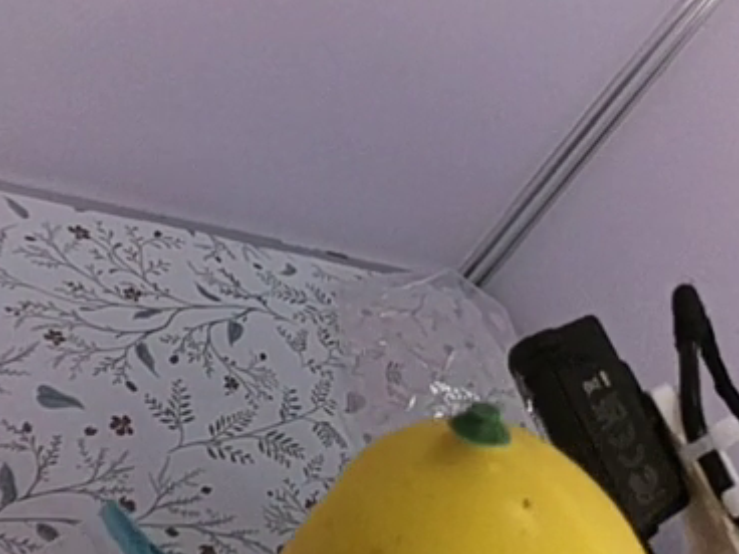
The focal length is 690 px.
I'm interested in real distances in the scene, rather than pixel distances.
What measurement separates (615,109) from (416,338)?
0.383 metres

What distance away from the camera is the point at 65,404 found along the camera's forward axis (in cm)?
40.5

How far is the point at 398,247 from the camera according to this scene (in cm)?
83.9

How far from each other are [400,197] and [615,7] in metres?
0.333

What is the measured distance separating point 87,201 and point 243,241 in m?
0.161

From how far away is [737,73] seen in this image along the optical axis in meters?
0.692

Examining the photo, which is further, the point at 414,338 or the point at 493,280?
the point at 493,280

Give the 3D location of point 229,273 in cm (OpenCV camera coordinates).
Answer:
(-12.8, -0.3, 61.9)

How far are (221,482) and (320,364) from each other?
178 millimetres

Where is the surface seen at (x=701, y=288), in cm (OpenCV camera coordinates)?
(36.4, 1.0, 69.1)

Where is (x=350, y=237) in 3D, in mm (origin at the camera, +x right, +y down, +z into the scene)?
(-22, -45, 787)

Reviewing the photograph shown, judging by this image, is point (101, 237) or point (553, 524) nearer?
point (553, 524)

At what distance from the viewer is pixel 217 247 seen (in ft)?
2.091

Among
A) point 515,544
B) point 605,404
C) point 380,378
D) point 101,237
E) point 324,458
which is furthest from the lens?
point 380,378

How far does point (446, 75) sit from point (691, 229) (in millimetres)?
324

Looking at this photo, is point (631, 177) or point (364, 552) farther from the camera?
point (631, 177)

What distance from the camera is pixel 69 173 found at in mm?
569

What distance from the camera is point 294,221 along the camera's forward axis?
73.1 centimetres

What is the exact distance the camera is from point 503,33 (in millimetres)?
671

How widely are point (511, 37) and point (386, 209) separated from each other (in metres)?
0.239

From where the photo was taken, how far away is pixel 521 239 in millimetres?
892

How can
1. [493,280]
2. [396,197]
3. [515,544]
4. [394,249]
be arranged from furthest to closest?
[493,280] → [394,249] → [396,197] → [515,544]

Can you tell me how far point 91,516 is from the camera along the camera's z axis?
13.98 inches
